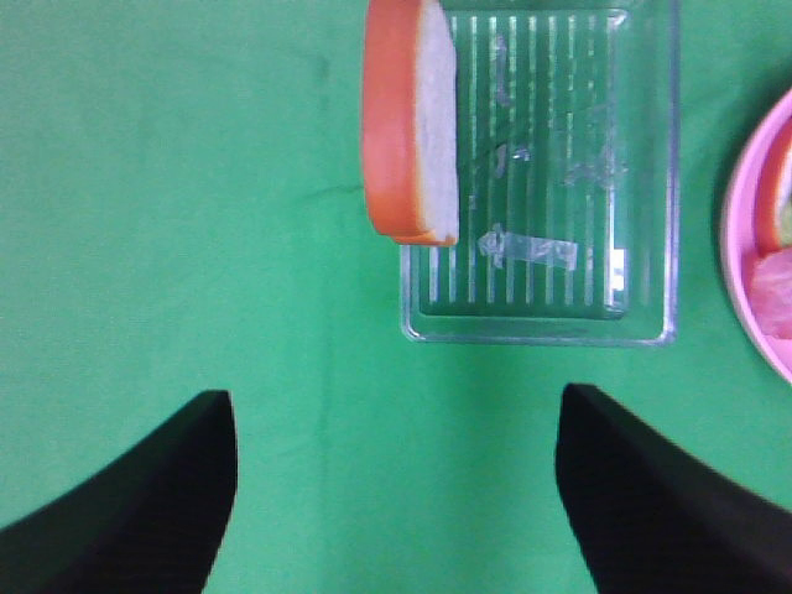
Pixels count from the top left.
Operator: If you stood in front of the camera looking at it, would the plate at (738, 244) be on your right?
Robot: no
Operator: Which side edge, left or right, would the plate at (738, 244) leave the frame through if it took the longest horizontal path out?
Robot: left
